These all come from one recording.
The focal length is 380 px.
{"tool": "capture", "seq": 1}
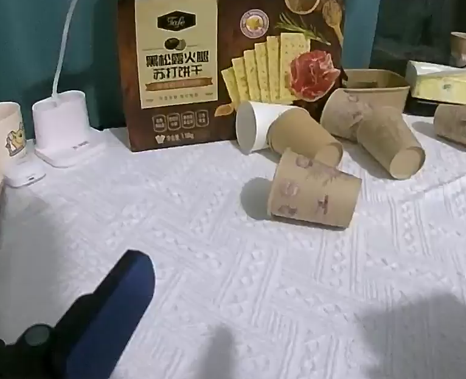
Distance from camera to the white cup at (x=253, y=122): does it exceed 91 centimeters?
no
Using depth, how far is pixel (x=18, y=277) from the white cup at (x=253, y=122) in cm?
approx. 34.2 centimeters
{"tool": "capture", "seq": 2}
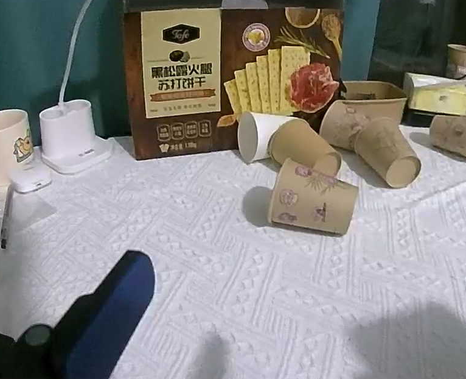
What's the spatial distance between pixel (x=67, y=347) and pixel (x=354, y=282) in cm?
approx. 29.9 centimeters
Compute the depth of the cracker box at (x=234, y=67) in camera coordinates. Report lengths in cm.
approx. 51.0 centimeters
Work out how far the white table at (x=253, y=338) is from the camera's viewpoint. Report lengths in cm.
approx. 28.4 centimeters
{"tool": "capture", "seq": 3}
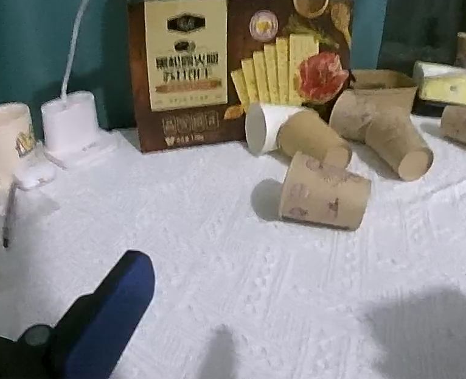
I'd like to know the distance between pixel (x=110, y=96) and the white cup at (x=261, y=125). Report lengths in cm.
approx. 28.2 centimeters
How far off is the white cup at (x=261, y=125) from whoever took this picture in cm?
approx. 49.4 centimeters
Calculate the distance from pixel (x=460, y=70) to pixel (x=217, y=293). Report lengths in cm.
approx. 56.1 centimeters
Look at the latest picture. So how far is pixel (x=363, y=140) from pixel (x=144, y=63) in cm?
approx. 33.2 centimeters
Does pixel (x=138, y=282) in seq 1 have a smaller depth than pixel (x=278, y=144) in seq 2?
yes
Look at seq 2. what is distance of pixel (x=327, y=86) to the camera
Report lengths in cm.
approx. 56.1 centimeters
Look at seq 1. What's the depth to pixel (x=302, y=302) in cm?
approx. 29.8 centimeters
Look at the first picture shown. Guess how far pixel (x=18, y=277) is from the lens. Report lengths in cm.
approx. 31.3 centimeters
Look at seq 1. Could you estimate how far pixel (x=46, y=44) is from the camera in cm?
approx. 50.8 centimeters
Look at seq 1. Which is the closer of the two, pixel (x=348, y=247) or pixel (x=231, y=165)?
pixel (x=348, y=247)
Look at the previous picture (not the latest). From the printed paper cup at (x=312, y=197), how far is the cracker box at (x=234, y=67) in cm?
approx. 24.3 centimeters
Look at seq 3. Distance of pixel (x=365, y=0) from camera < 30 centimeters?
no
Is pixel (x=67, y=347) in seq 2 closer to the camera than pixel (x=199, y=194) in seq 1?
yes
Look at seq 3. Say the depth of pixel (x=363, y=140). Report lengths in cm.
approx. 52.5 centimeters
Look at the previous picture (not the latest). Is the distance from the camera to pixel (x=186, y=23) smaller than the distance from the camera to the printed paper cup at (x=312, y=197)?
no
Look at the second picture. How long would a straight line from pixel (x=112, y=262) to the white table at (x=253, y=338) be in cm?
approx. 16.2 centimeters
